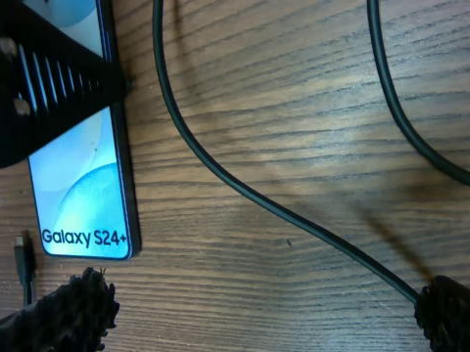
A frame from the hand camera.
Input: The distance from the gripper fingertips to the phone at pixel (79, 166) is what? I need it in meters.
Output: 0.151
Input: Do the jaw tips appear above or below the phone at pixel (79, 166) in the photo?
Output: below
